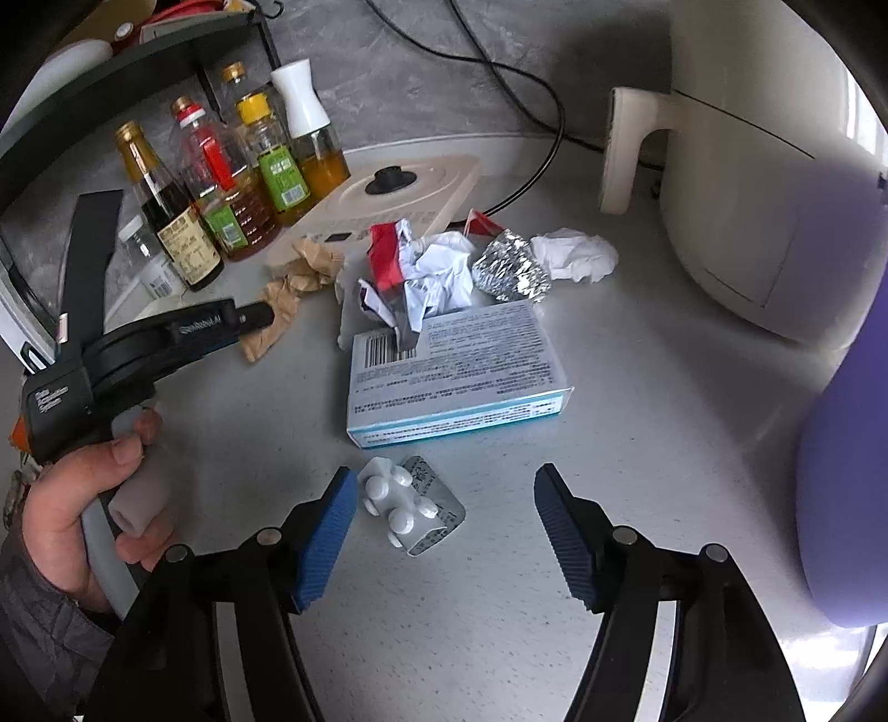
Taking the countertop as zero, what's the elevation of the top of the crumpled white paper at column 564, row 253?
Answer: 3.2 cm
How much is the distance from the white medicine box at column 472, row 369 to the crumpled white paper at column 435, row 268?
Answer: 6.2 cm
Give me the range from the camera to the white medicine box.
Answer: 16.3 cm
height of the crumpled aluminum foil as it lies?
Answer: 3.8 cm
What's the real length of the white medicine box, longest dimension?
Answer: 10.3 cm
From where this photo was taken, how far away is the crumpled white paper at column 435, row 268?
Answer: 18.1 cm
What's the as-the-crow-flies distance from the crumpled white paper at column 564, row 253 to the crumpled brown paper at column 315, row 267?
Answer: 16.7 cm
